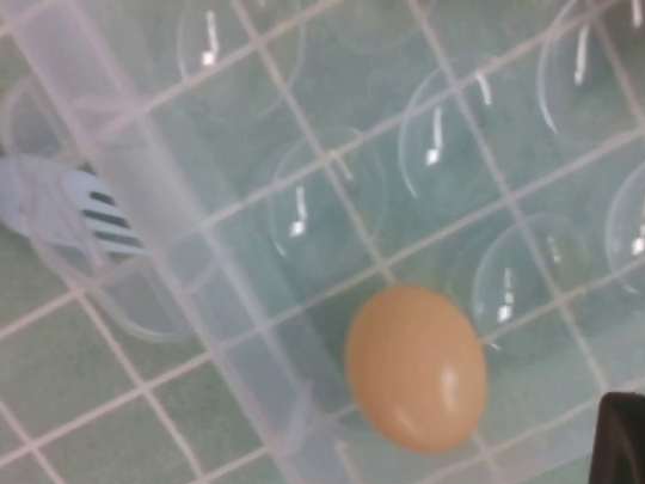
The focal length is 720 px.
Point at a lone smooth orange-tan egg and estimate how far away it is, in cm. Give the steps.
Location: (417, 367)
Edges: (378, 291), (456, 446)
Apparent span = √((456 - 378)² + (446 - 291)²) = 174 px
Real span ≈ 5.1 cm
Depth = focal length · real span / apparent span = 720 · 5.1 / 174 = 21.1 cm
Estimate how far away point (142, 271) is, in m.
0.24
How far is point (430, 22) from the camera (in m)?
0.22
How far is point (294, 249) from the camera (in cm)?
24.0
